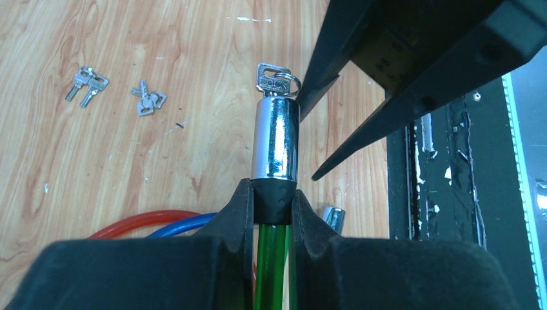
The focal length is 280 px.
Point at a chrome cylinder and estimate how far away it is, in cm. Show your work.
Pixel: (278, 109)
Edge pixels: (273, 178), (279, 97)
Size in pixels = √((279 − 273)² + (178 − 97)²) = 81 px
Physical size ≈ 3.8 cm
Depth = focal length × physical size ÷ size in pixels = 280 × 3.8 ÷ 81 = 13.1 cm
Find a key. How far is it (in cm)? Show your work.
Pixel: (86, 73)
Edge pixels: (65, 98), (90, 67)
Size in pixels = √((90 − 65)² + (98 − 67)²) = 40 px
Physical size ≈ 4.3 cm
Depth = focal length × physical size ÷ size in pixels = 280 × 4.3 ÷ 40 = 30.1 cm
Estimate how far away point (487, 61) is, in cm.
10.2
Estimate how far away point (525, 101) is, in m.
0.337
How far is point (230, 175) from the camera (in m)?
0.292
